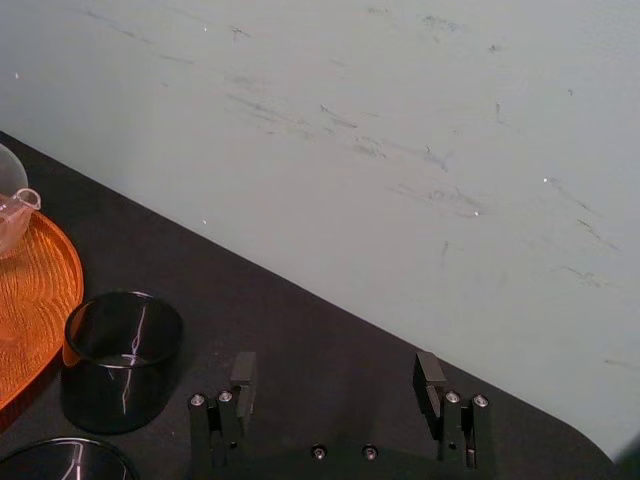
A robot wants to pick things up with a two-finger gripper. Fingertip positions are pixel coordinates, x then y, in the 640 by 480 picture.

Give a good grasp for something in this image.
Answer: [[39, 358], [193, 366]]

